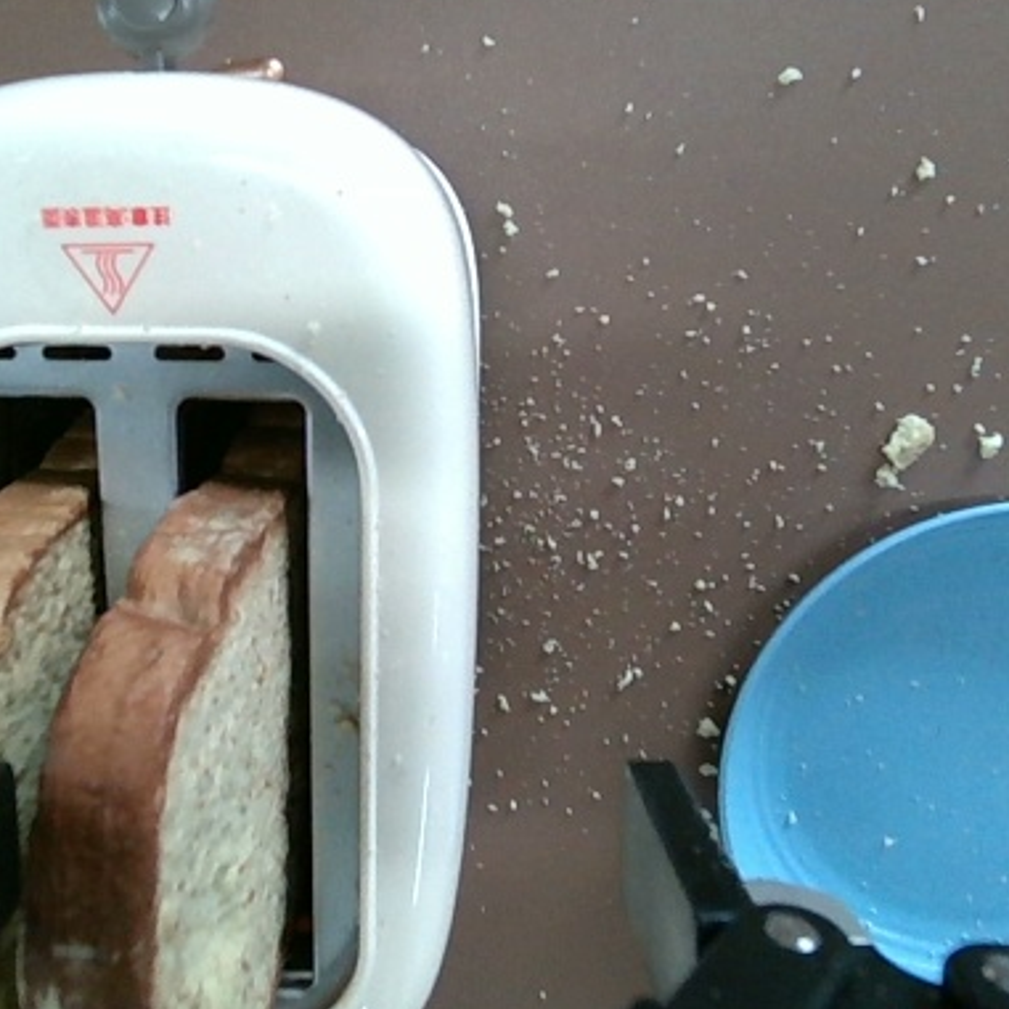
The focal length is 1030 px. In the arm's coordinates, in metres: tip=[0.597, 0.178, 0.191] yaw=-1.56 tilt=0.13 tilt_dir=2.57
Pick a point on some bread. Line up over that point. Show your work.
Bread: at (157, 835)
Going straight down, the gripper lands at: (348, 675)
Offset right in the picture ≈ -0.018 m
Offset up in the picture ≈ 0.010 m, ignoring height (the point only appears below the landing spot because of the viewpoint)
Picture right, in the arm's axes = (cos(yaw), sin(yaw)) = (cos(-1.56), sin(-1.56)) = (0.011, -1.000)
Picture up, in the arm's axes = (-sin(yaw), cos(yaw)) = (1.000, 0.011)
Move = offset right × picture right + offset up × picture up = -0.018 × (0.011, -1.000) + 0.010 × (1.000, 0.011) = (0.010, 0.018) m
Goal = tip + move = (0.597, 0.178) + (0.010, 0.018) = (0.607, 0.196) m
Distance to move = √(0.010² + 0.018²) = 0.021 m
Already lined up (within 0.02 m)? 0.021 ≥ 0.02, so no
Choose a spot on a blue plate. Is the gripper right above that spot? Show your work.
Blue plate: at (975, 734)
Going straight down, the gripper lands at: (348, 675)
Offset right in the picture ≈ 0.202 m
Offset up in the picture ≈ -0.099 m
Picture right, in the arm's axes = (cos(yaw), sin(yaw)) = (cos(-1.56), sin(-1.56)) = (0.011, -1.000)
Picture up, in the arm's axes = (-sin(yaw), cos(yaw)) = (1.000, 0.011)
Move = offset right × picture right + offset up × picture up = 0.202 × (0.011, -1.000) + (-0.099) × (1.000, 0.011) = (-0.097, -0.203) m
Goal = tip + move = (0.597, 0.178) + (-0.097, -0.203) = (0.500, -0.025) m
Distance to move = √((-0.097)² + (-0.203)²) = 0.225 m
Lined up (within 0.02 m)? 0.225 ≥ 0.02, so no
